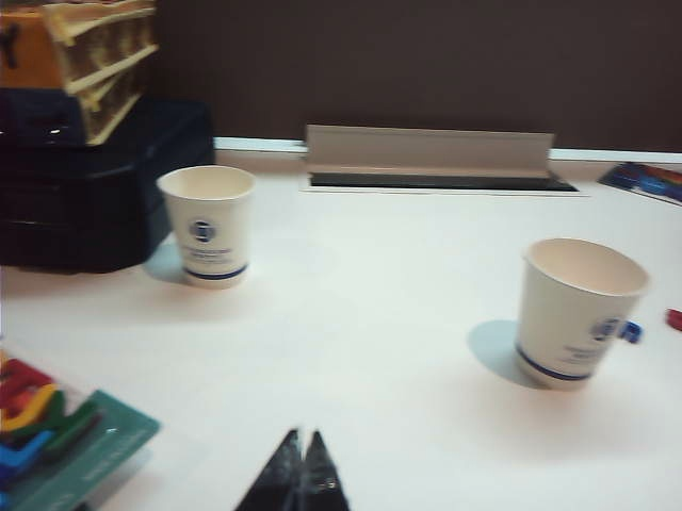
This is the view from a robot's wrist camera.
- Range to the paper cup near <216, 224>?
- 14.4 inches.
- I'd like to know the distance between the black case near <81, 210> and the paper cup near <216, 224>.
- 4.3 inches.
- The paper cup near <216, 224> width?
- 2.3 inches.
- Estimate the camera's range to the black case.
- 14.9 inches.
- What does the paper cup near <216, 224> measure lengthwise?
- 3.9 inches.
